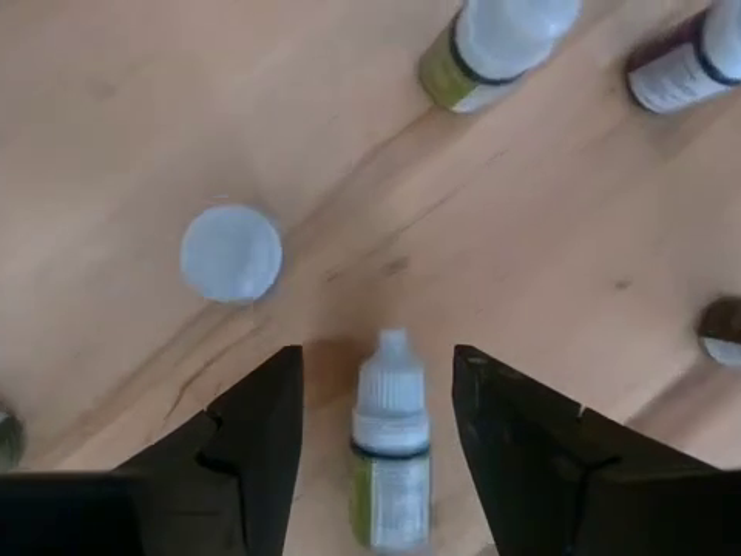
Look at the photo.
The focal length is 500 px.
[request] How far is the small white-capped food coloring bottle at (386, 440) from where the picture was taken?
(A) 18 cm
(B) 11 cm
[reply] (B)
